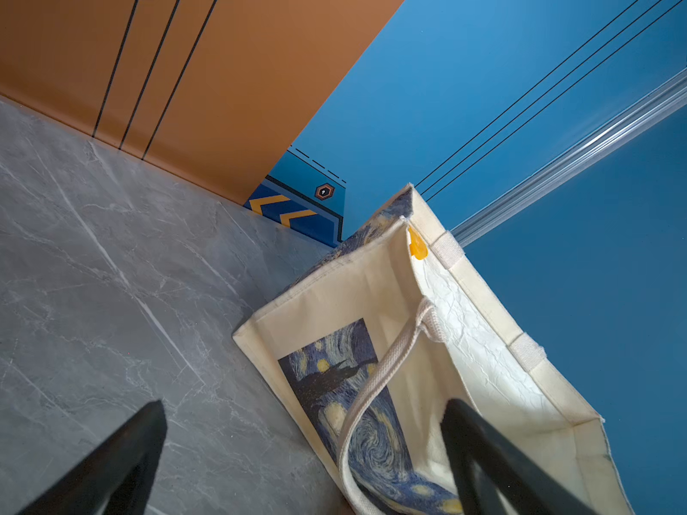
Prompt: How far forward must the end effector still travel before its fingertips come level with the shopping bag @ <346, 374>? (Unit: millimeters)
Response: 159 mm

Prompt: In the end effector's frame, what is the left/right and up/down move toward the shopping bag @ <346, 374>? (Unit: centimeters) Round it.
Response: right by 4 cm / down by 16 cm

